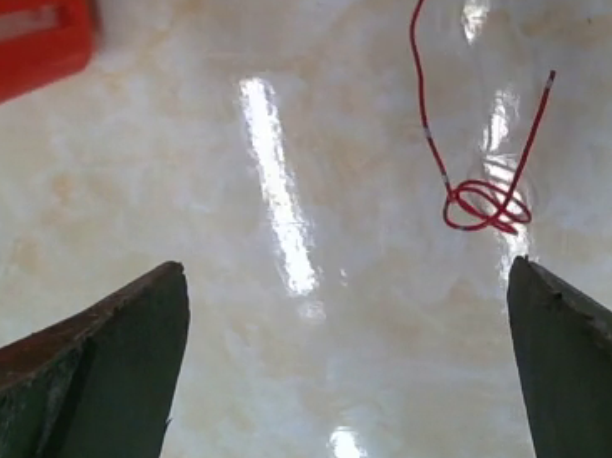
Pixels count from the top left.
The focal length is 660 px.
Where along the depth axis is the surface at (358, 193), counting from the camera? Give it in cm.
roughly 23.8 cm
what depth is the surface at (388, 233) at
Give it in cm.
roughly 23.9 cm
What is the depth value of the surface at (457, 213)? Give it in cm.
roughly 22.4 cm
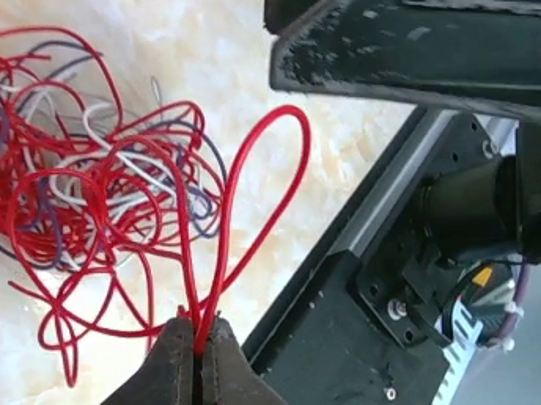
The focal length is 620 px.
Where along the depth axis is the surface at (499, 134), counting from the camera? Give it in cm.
roughly 51.9 cm
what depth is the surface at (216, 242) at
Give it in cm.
roughly 33.2 cm
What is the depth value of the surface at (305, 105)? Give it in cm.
roughly 40.1 cm
